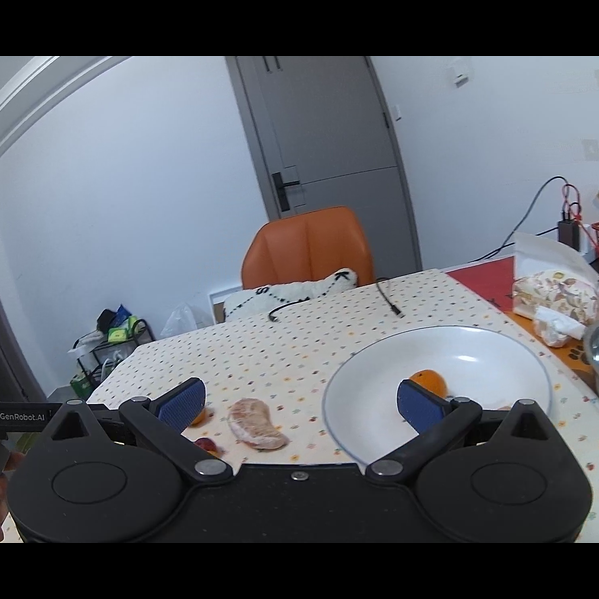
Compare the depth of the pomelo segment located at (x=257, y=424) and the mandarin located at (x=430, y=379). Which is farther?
That's the pomelo segment.
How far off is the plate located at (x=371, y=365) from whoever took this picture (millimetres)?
About 312 mm from the camera.
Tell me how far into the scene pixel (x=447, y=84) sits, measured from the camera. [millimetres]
Somewhere near 894 mm.
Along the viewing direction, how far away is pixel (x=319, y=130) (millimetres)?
I'd say 1598 mm.
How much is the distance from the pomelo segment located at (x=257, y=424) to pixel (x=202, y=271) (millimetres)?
The distance is about 1683 mm.
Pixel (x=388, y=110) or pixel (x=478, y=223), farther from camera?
pixel (x=388, y=110)
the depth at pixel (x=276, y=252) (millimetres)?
1076 mm.
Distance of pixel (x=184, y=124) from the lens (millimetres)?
Depth: 1542 mm.
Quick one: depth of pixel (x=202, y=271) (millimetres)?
Around 1838 mm.
